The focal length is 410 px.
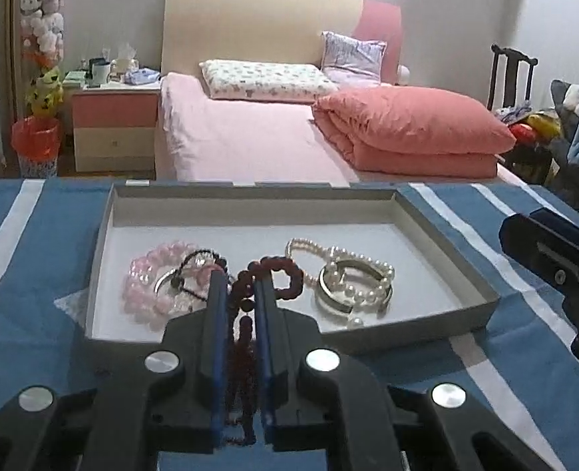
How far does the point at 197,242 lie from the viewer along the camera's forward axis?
381 mm

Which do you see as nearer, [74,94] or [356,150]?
[356,150]

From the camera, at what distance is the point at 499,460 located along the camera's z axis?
0.060 m

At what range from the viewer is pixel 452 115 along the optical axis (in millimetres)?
1379

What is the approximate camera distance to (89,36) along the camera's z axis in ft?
6.001

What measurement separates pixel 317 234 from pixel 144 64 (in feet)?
6.638

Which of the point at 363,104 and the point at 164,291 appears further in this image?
the point at 363,104

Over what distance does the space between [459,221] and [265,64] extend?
185.1cm

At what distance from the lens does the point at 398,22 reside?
7.502 feet

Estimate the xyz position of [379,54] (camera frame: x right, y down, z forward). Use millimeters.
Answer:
(574, -1074, 2278)

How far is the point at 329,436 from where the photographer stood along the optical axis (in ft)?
0.237

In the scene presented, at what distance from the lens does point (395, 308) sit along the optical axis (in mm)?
347

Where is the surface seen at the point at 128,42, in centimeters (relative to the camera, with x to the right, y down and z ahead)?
(-86.5, -103.7, 192.2)

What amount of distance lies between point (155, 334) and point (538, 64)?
3.162 m

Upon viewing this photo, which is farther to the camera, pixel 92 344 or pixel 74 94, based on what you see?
pixel 74 94

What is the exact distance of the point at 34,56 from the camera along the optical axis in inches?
64.19

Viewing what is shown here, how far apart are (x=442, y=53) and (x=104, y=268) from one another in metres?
2.915

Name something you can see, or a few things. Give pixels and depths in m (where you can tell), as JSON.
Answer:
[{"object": "dark red bead bracelet", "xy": [276, 274]}, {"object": "pink bead bracelet", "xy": [150, 281]}, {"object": "pink bed", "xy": [276, 141], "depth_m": 1.481}, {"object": "silver bangle", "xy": [353, 284]}, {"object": "grey tray", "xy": [456, 321], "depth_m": 0.311}, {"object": "nightstand", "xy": [113, 128], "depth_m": 1.845}]
